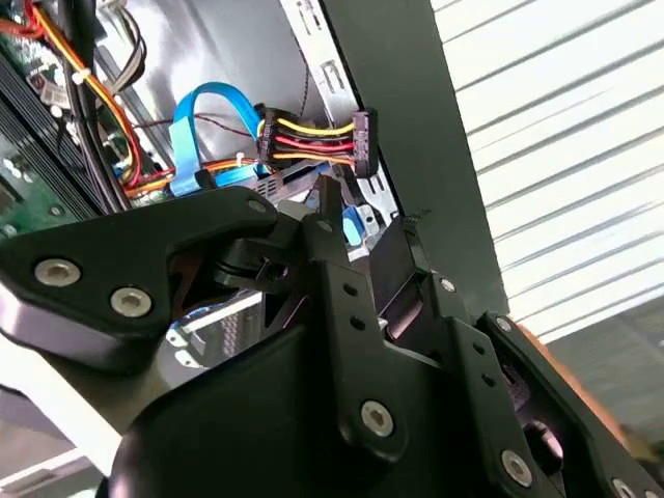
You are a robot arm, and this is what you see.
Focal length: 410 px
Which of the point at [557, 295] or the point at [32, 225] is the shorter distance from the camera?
Pretty sure it's the point at [32, 225].

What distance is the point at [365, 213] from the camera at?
Looks like 8 inches.

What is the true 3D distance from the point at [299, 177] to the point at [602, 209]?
13 inches

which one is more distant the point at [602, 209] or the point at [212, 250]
Probably the point at [602, 209].

